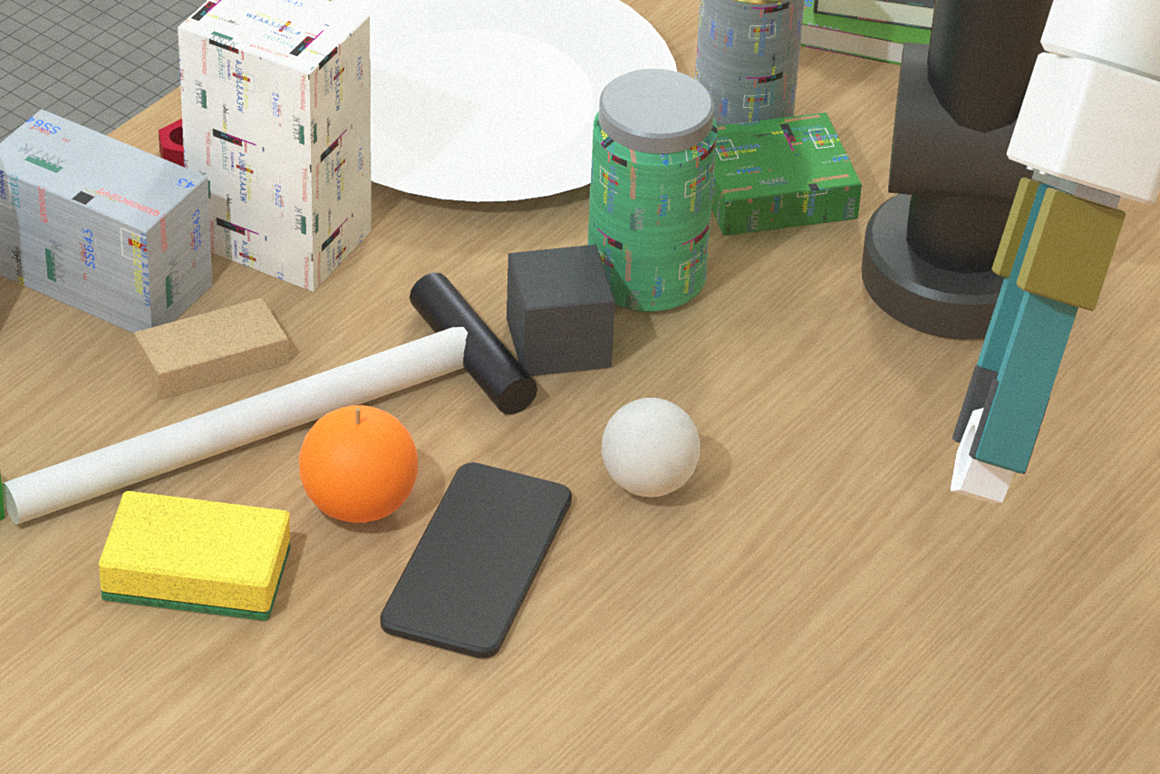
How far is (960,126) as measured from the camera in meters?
2.068

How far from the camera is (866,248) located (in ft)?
7.101

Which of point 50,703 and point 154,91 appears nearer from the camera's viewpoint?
point 50,703

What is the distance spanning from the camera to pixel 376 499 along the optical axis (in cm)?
197.6

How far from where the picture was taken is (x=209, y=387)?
2.092 meters

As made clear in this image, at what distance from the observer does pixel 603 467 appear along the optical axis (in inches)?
80.79

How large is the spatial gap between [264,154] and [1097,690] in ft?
1.935

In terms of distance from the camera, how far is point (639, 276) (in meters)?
2.133

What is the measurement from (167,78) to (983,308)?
1.895m

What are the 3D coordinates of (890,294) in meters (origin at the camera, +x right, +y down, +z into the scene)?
(0.189, -0.057, 2.148)

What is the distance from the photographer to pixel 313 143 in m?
2.088

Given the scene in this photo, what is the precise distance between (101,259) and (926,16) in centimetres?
60.0

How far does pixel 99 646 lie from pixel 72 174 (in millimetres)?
322

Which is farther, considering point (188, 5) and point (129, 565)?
point (188, 5)

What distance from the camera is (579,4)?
237.3 cm

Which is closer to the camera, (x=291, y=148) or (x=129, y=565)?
(x=129, y=565)

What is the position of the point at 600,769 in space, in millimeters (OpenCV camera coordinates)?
(11, 203, 1874)
